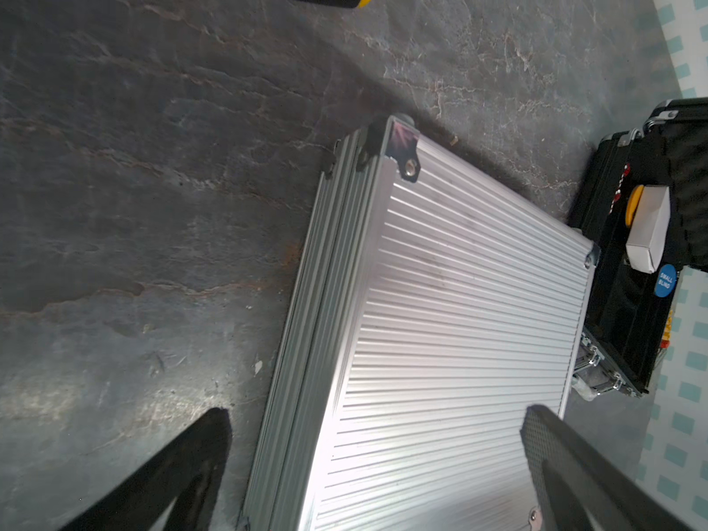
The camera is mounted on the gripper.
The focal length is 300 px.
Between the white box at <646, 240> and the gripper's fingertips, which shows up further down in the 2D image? The gripper's fingertips
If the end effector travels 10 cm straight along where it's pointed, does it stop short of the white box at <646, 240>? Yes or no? Yes
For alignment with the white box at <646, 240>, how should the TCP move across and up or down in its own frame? Right 11.5 in, down 1.6 in
